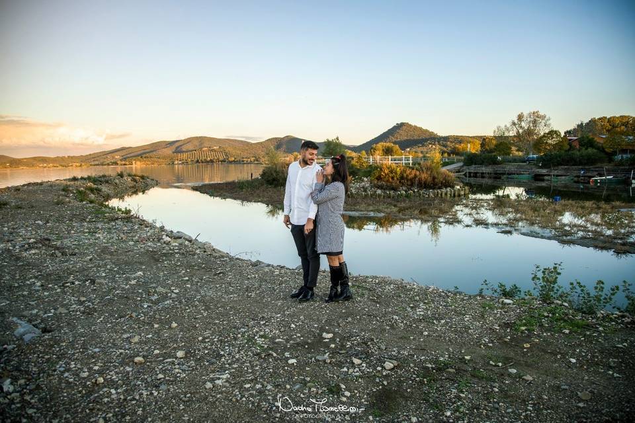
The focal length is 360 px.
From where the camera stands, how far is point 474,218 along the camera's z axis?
17562 mm

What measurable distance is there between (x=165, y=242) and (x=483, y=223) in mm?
13296

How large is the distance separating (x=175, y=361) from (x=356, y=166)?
36226 millimetres

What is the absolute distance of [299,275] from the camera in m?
7.34

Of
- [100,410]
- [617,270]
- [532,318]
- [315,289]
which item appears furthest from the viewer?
[617,270]

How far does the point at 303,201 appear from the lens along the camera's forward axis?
5527 mm

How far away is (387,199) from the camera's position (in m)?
24.1

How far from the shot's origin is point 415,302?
5.94 meters

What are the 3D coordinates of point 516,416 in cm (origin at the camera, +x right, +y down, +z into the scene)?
(170, 175, 311)

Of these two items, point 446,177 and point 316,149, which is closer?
point 316,149

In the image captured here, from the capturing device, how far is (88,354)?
3.94 metres

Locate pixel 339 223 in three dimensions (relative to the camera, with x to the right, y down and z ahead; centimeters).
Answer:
(33, 17, 543)

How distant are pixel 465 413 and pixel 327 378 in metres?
1.30

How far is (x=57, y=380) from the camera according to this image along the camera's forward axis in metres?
3.42

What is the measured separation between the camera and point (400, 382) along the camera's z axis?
364cm

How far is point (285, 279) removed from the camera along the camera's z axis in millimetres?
7051

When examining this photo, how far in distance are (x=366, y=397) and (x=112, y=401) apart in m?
2.26

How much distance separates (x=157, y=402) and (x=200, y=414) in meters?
0.44

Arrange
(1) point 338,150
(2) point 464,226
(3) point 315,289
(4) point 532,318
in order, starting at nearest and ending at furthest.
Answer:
(4) point 532,318 → (3) point 315,289 → (2) point 464,226 → (1) point 338,150

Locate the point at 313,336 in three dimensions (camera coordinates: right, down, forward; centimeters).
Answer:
(-5, 158, 461)

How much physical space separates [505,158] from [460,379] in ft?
208

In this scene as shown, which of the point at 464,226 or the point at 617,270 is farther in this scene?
the point at 464,226
